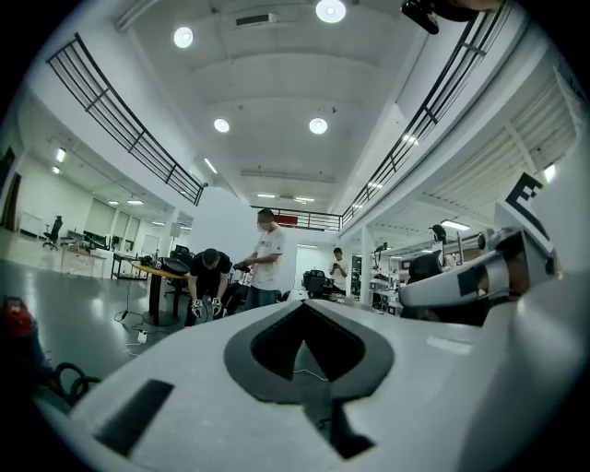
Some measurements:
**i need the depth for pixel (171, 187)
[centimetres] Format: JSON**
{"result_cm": 324.8}

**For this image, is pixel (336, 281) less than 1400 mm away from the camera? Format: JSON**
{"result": false}

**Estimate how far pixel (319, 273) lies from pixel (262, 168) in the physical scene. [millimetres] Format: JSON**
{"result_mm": 5955}

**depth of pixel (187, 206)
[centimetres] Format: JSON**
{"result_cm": 402.6}

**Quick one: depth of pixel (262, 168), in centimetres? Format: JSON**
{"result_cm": 649.9}

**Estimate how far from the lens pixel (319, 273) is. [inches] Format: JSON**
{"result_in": 112.1}

